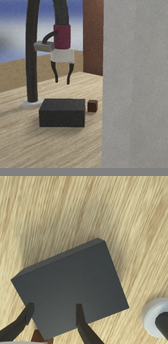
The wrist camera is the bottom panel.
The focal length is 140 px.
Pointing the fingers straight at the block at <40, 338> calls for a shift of 0.05 m left and 0.15 m down.
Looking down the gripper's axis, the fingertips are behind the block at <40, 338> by 0.12 m.
